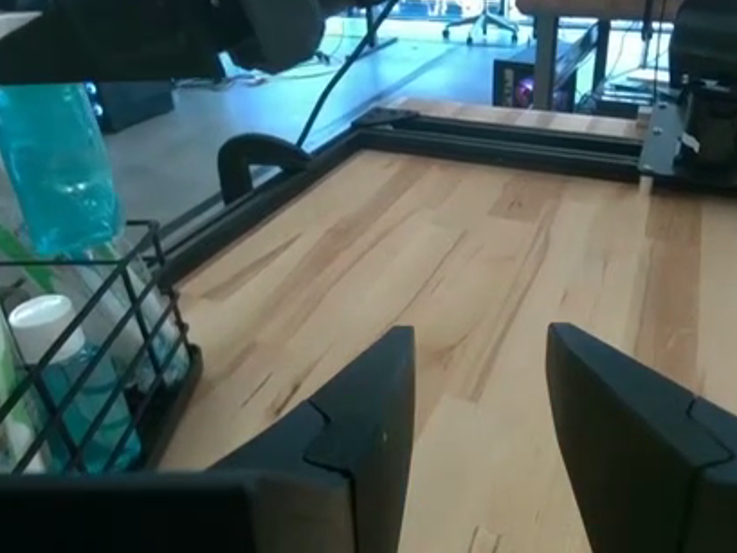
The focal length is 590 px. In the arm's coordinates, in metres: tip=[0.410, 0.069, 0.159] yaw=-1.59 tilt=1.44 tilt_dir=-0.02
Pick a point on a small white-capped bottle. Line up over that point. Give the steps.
Small white-capped bottle: pixel (42, 337)
Spot straight below the gripper: below the image
Error right in the image ≈ -0.164 m
Error up in the image ≈ 0.095 m
Image right, in the arm's axes = (cos(yaw), sin(yaw)) = (cos(-1.59), sin(-1.59)) = (-0.019, -1.000)
Image up, in the arm's axes = (-sin(yaw), cos(yaw)) = (1.000, -0.019)
Move = error right * image right + error up * image up = -0.164 * (-0.019, -1.000) + 0.095 * (1.000, -0.019) = (0.098, 0.162) m
Target = tip + move = (0.410, 0.069) + (0.098, 0.162) = (0.508, 0.231) m
Distance to move = sqrt(0.098^2 + 0.162^2) = 0.189 m
Lined up to begin with (within 0.02 m)? 0.189 >= 0.02, so no
